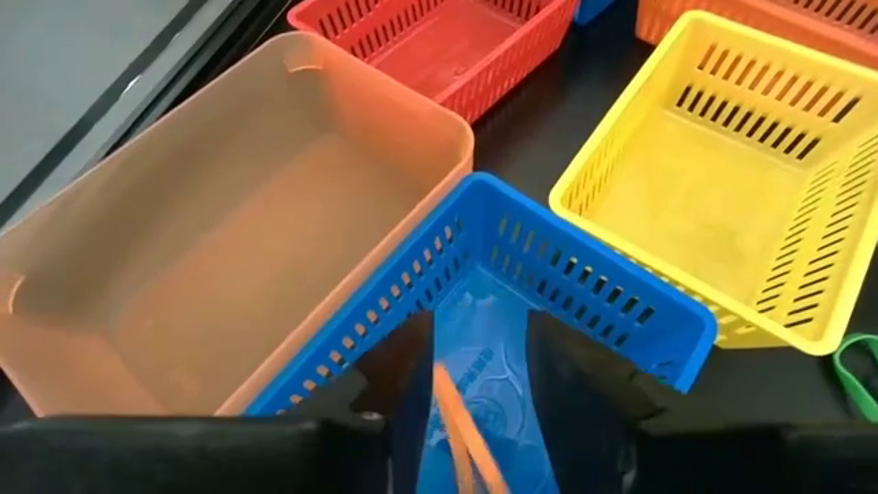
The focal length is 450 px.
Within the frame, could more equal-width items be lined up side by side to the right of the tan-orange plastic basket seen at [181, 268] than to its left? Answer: Yes.
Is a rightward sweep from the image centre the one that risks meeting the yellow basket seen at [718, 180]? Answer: Yes.
